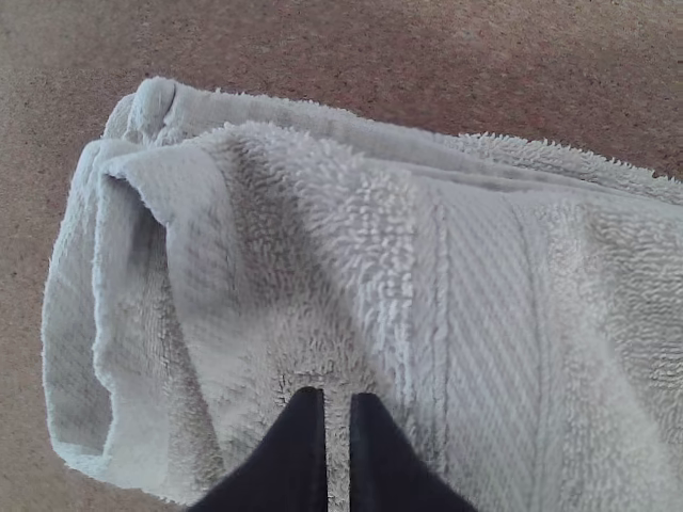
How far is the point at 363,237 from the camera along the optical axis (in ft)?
0.346

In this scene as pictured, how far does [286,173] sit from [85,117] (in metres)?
0.102

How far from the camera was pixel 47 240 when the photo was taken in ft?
0.575

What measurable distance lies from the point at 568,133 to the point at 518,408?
8.1 centimetres

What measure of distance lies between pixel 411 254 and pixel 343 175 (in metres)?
0.019

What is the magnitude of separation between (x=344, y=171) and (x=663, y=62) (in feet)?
0.342

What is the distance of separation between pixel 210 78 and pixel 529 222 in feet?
0.340

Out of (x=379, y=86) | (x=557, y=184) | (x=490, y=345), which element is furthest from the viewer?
(x=379, y=86)

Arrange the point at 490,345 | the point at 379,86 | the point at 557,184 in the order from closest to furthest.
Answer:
1. the point at 490,345
2. the point at 557,184
3. the point at 379,86

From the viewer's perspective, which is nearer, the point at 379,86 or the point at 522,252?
the point at 522,252

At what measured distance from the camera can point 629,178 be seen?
0.404 ft

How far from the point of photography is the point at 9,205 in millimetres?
178

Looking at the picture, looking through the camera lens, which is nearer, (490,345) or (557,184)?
(490,345)

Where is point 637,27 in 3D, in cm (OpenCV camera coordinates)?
(8.4, -7.0, 13.7)

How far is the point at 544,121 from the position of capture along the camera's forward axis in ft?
0.475

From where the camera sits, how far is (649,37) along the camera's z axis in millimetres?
136

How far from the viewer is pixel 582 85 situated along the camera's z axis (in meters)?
0.142

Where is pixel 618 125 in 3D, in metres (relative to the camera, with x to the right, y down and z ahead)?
(0.073, -0.039, 0.141)

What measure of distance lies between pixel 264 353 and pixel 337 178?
0.123 feet

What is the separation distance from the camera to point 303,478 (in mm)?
62

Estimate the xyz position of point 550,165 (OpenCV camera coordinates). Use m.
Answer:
(0.047, -0.024, 0.128)

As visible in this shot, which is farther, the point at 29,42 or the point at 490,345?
the point at 29,42

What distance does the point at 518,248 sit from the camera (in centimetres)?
10.5
